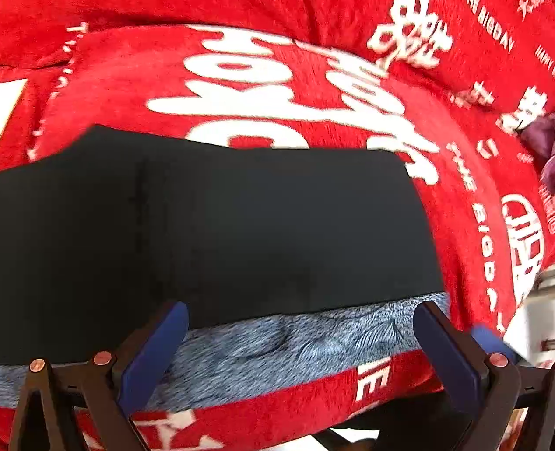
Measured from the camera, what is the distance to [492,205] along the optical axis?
0.372 meters

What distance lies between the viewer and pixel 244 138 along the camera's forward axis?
0.243m

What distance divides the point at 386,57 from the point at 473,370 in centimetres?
51.8

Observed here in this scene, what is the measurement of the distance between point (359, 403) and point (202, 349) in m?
0.171

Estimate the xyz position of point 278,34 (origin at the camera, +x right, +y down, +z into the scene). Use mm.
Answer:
(-5, -299, 347)

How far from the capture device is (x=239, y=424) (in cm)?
17.4

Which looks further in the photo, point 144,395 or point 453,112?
point 453,112

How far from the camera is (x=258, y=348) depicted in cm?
15.8

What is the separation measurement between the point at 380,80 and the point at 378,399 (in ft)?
1.586

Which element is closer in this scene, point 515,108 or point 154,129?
point 154,129

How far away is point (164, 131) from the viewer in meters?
0.223

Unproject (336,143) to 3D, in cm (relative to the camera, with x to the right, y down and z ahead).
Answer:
(6.3, -8.9, 27.9)

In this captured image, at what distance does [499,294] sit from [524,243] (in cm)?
23.9

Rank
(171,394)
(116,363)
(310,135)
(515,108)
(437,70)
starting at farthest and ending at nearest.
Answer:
(515,108) > (437,70) > (310,135) > (171,394) > (116,363)

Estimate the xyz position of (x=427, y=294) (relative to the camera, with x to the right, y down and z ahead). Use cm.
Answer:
(12.7, 6.0, 20.0)

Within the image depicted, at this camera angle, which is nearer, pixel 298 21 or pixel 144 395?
pixel 144 395

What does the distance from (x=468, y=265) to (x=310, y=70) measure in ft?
1.133

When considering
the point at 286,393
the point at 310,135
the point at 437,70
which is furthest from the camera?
the point at 437,70

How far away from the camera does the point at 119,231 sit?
157mm

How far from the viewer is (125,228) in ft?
0.521

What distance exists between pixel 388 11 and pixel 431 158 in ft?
0.856

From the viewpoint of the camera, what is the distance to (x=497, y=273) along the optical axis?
1.034 feet

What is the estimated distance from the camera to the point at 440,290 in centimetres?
20.6
